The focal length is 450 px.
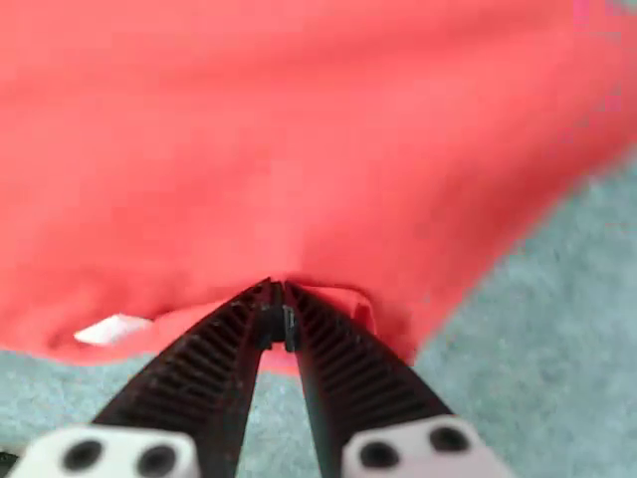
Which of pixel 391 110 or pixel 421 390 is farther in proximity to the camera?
pixel 391 110

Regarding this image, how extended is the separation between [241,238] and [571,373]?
0.14 metres

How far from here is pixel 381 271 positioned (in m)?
0.15

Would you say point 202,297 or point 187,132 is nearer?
point 187,132

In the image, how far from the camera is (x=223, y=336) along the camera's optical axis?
0.355 feet

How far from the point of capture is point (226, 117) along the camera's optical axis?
126mm

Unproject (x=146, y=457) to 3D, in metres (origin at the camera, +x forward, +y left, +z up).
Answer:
(0.072, 0.026, -0.036)

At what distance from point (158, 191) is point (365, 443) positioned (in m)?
0.10

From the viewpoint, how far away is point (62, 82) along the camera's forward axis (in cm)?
12.8

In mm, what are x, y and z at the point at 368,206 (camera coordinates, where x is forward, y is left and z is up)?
(134, -16, 8)

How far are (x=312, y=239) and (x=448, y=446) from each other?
7.7cm

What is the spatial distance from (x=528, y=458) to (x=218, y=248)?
0.17 m

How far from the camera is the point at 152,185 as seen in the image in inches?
5.48

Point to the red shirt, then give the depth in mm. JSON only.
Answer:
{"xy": [298, 149], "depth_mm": 128}

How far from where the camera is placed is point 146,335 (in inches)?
6.34

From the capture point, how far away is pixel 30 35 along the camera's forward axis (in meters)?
0.12

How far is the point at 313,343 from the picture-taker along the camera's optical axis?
10.7cm

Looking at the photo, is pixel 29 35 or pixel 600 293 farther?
pixel 600 293
